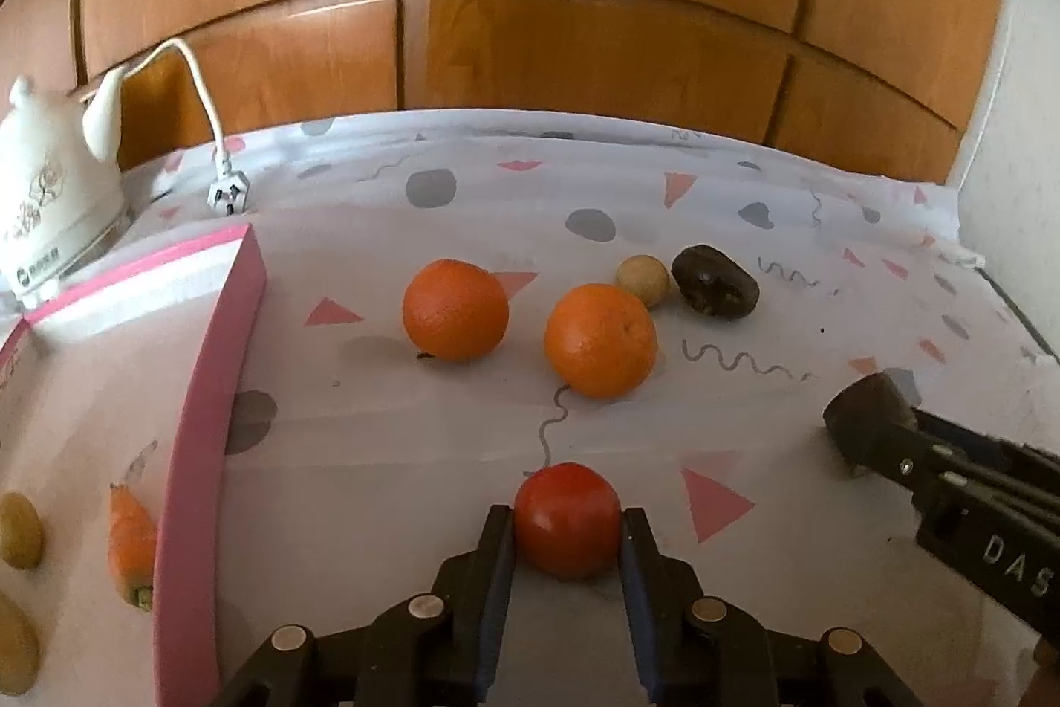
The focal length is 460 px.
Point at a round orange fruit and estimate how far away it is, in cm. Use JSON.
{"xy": [598, 340], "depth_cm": 14.7}
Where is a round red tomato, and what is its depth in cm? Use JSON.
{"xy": [565, 511], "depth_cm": 10.7}
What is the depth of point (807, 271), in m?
0.27
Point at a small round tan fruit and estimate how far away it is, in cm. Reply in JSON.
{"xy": [643, 276], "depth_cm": 20.0}
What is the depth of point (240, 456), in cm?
12.1
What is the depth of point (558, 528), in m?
0.11
